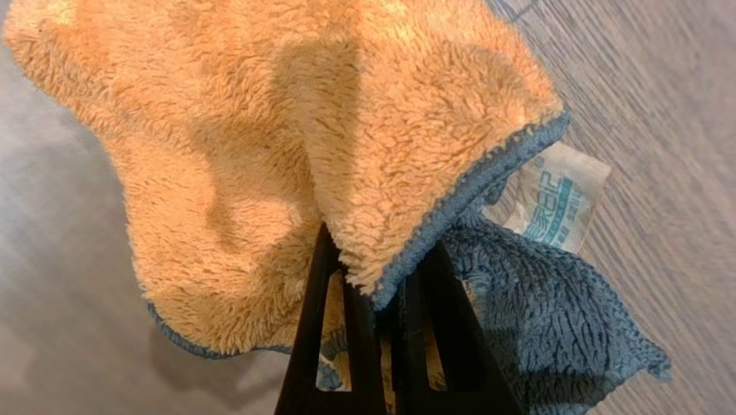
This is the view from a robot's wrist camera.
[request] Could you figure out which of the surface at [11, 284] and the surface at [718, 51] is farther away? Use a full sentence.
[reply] When the surface at [11, 284] and the surface at [718, 51] are compared by camera distance, the farther is the surface at [718, 51].
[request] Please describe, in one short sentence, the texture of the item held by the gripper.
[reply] The item has a soft, fluffy texture.
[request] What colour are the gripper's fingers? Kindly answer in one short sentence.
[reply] The gripper's fingers are black.
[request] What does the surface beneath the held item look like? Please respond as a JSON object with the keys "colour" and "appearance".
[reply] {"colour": "greyish brown", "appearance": "wood grain"}
